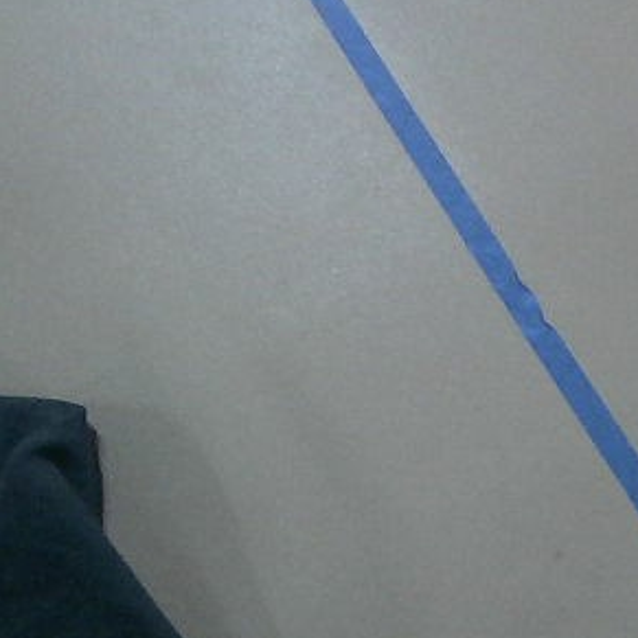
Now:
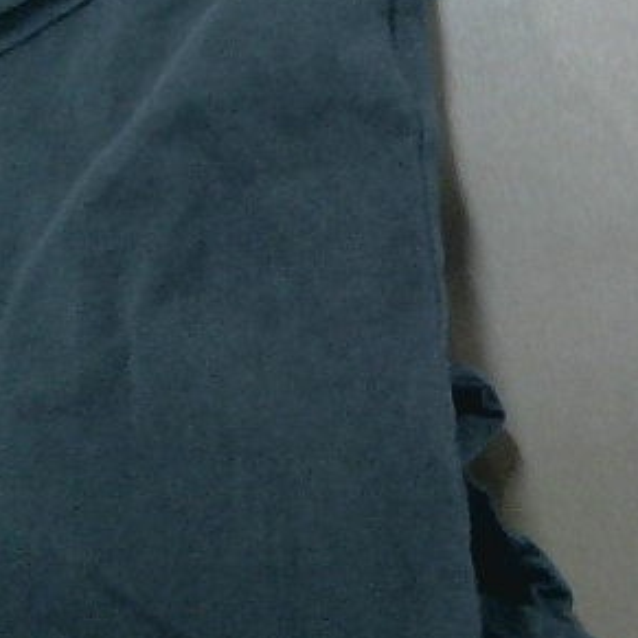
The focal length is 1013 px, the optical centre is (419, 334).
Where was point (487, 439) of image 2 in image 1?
out of view
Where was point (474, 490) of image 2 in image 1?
out of view
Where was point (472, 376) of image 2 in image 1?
out of view
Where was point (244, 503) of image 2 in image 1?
out of view
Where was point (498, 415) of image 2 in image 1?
out of view
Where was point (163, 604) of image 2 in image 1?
out of view
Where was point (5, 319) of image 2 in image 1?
out of view
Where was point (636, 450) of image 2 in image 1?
out of view
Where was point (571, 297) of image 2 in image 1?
out of view
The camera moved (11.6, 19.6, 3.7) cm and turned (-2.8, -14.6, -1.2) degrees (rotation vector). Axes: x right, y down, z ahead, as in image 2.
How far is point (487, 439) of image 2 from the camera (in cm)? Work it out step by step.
In image 1: out of view, so can't triangulate
Depth: about 22.4 cm
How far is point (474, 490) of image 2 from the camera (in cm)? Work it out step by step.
In image 1: out of view, so can't triangulate
Depth: about 22.0 cm
